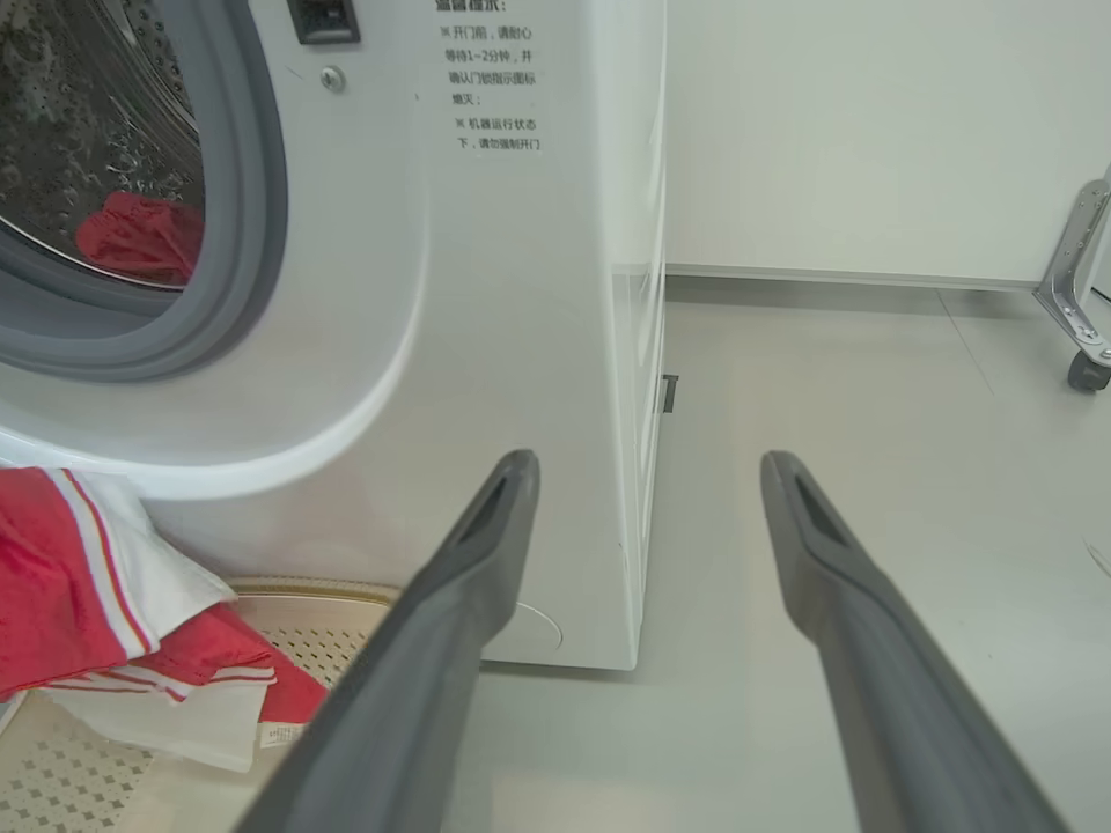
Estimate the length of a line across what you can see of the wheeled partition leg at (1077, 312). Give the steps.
True size ≈ 23.5 cm
Opposite edges: (1070, 214), (1083, 389)
Apparent size = √((1083 - 1070)² + (389 - 214)²) = 175 px
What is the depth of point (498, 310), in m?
0.227
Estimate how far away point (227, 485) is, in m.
0.324
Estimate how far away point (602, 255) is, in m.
0.209
